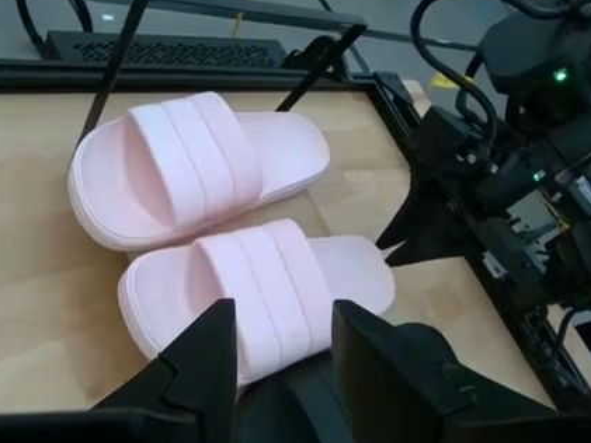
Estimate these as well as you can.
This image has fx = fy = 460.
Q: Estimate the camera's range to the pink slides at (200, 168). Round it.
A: 0.30m.
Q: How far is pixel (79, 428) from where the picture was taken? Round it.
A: 0.03m.
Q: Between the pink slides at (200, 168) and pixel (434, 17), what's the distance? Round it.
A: 3.91m.
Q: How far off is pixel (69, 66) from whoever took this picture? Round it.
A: 0.37m.
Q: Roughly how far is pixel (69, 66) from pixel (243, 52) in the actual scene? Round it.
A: 0.73m.
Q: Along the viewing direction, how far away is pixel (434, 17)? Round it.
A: 3.71m.
